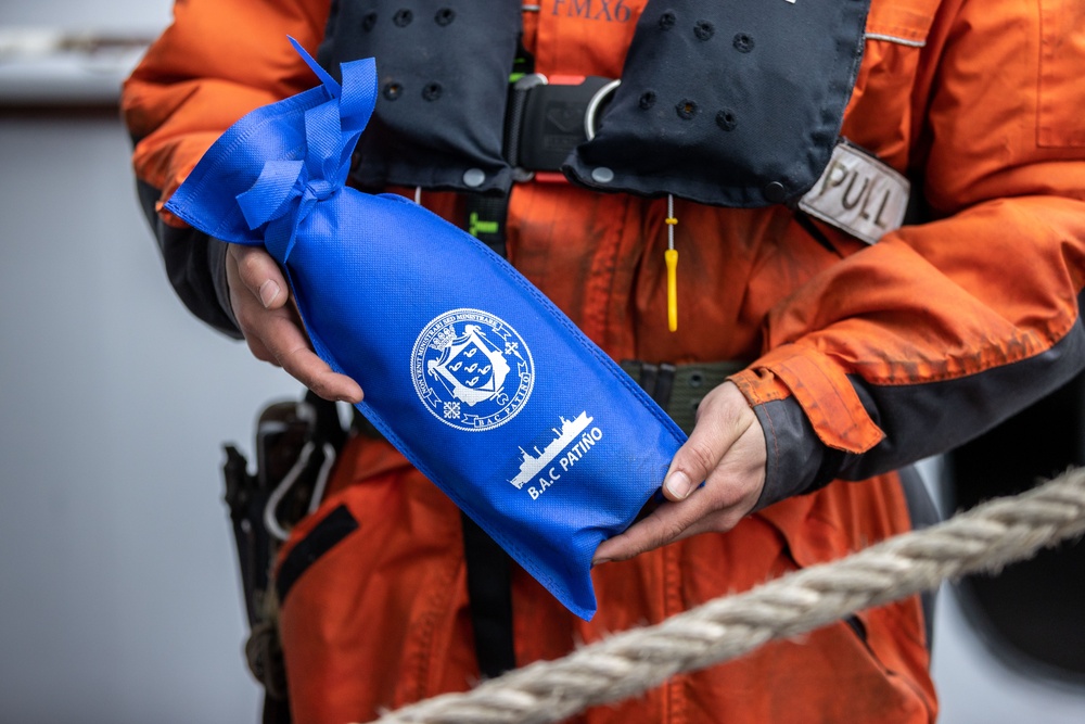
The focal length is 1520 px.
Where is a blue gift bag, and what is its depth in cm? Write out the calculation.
Location: (439, 339)
Opposite edges: (240, 122), (622, 530)
Size in pixels = √((622 − 240)² + (530 − 122)²) = 559 px
Physical size ≈ 32.6 cm
Distance = focal length × physical size ÷ size in pixels = 1520 × 32.6 ÷ 559 = 88.6 cm
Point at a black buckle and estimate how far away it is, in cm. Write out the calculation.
Location: (550, 121)
Opposite edges: (508, 161), (598, 76)
Size in pixels = √((598 − 508)² + (161 − 76)²) = 124 px
Physical size ≈ 8.0 cm
Distance = focal length × physical size ÷ size in pixels = 1520 × 8.0 ÷ 124 = 98.1 cm
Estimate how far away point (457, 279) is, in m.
0.885
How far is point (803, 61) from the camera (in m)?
0.928
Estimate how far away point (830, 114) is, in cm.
93.5
